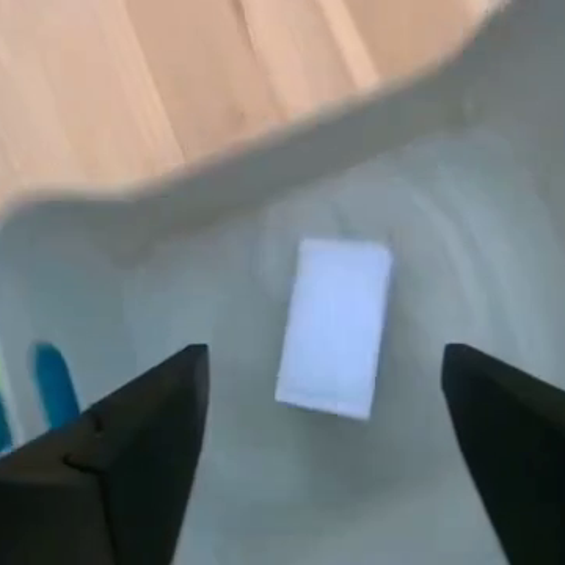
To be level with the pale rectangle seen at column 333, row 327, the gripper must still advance 0.09 m.
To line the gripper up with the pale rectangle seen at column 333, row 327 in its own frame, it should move 0.01 m to the right and 0.04 m down.
